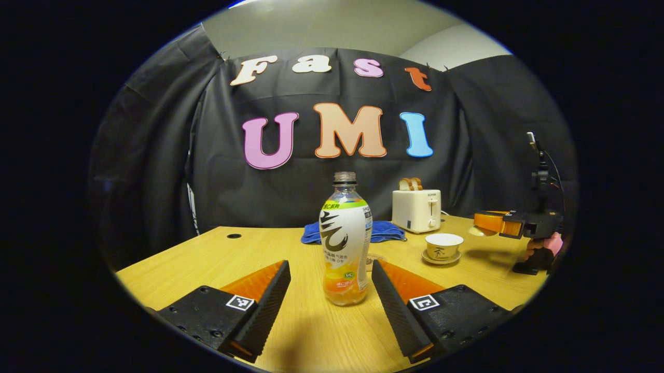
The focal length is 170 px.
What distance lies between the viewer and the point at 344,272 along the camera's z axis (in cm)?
16.6

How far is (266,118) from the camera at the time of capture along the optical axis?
0.742m

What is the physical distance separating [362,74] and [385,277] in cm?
113.3

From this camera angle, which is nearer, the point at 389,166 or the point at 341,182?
the point at 341,182

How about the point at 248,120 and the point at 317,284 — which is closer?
the point at 317,284

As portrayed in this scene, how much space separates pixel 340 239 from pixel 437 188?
0.877 m

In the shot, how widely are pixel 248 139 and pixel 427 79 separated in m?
1.322

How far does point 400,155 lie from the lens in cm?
81.7

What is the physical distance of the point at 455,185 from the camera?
2.658ft

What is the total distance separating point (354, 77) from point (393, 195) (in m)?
0.806

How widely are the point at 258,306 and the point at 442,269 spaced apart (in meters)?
0.344

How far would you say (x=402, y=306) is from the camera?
2.53 inches

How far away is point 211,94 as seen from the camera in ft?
2.017

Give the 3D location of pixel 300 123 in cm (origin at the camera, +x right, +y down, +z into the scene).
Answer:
(-16.4, -36.7, 74.2)

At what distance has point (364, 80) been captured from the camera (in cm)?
78.7

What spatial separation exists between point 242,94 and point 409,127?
1.001m

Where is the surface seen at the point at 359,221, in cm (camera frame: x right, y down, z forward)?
(2.5, 3.6, 15.9)

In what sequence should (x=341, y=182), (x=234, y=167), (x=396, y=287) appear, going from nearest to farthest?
(x=396, y=287) → (x=341, y=182) → (x=234, y=167)

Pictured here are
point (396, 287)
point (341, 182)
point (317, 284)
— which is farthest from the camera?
point (317, 284)

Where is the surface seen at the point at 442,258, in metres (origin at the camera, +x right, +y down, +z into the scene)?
(0.225, 0.163, 0.262)

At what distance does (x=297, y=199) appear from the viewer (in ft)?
2.530

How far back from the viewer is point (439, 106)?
2.711ft
